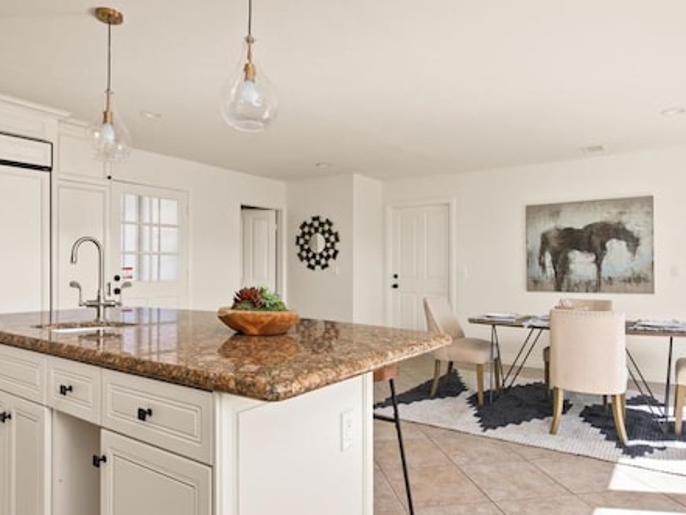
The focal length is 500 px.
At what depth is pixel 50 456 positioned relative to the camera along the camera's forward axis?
1.59 metres

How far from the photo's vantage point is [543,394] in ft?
14.4

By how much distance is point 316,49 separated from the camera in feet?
8.91

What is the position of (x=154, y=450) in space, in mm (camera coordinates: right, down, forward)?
(-481, 493, 1254)

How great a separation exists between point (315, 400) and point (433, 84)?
2.47 meters

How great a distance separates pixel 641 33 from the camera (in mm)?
2517

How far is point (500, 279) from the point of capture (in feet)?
18.8

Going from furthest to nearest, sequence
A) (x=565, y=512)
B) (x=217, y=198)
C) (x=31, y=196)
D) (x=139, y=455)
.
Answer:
(x=217, y=198) > (x=31, y=196) > (x=565, y=512) > (x=139, y=455)

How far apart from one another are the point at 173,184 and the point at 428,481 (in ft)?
13.0

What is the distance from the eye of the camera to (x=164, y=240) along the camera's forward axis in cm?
519

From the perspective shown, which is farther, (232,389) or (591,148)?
(591,148)

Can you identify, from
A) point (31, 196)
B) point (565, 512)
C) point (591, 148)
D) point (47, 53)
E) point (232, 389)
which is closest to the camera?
point (232, 389)

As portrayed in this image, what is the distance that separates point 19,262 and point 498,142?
4.09 meters

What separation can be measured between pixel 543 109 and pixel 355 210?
2.82 m

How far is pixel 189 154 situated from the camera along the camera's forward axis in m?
5.15

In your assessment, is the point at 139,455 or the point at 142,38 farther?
the point at 142,38

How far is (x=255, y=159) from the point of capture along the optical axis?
210 inches

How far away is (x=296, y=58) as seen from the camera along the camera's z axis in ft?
9.29

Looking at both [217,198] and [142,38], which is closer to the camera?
[142,38]

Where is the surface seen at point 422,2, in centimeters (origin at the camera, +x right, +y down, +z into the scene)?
(35, -113, 224)

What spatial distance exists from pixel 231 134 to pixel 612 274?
4023 mm

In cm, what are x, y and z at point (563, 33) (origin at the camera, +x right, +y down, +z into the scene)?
(111, -112, 252)

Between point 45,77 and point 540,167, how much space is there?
4.72m
